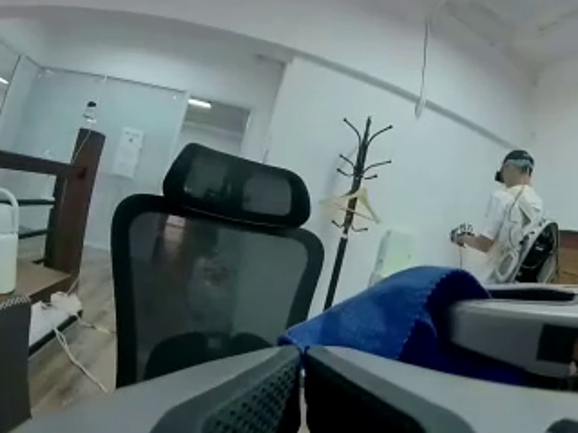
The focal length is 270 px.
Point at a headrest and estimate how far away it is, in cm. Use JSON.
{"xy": [207, 180], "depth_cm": 61.2}
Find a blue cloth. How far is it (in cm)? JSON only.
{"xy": [397, 319], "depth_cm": 13.0}
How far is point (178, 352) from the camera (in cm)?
55.2
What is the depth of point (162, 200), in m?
0.575
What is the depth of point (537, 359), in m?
0.105
